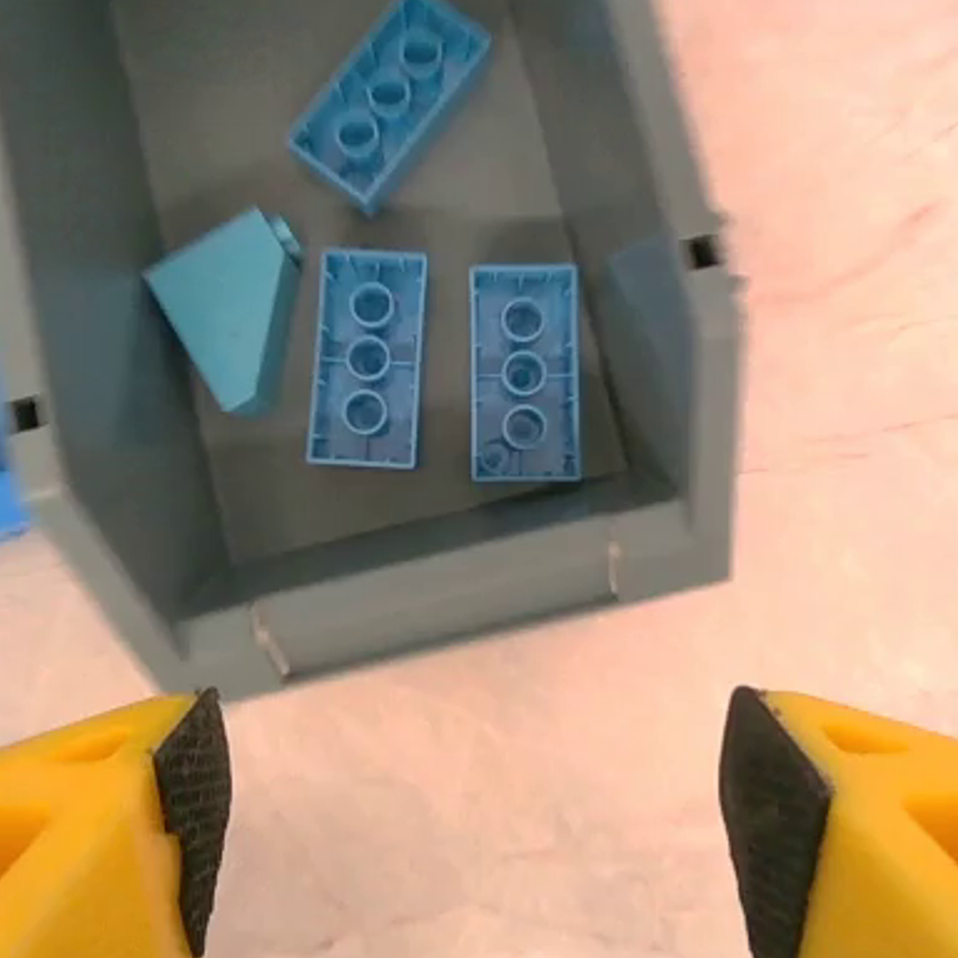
Scanning the photo from left to right, which object comes up first: the blue lego at x=522, y=303 or the blue brick at x=372, y=290?
the blue brick

If the robot pushed the blue brick at x=372, y=290 sideways toward the blue lego at x=522, y=303, would it push to the left or right, as seen by the camera?
right

